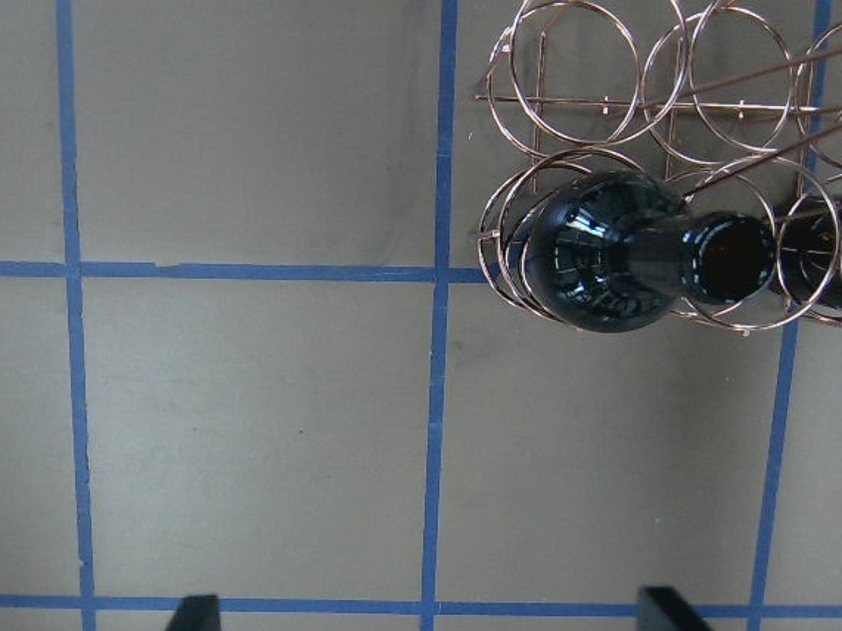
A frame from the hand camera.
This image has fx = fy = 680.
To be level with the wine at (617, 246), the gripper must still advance 11 cm.
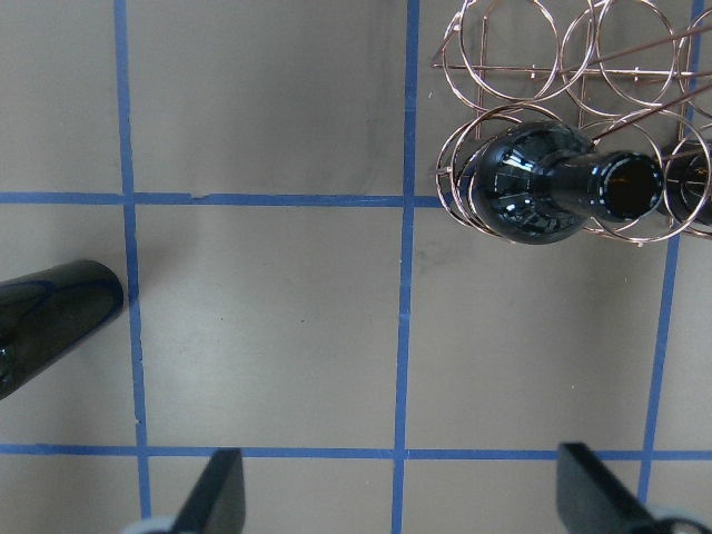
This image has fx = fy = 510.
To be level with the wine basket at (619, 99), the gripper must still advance 29 cm.
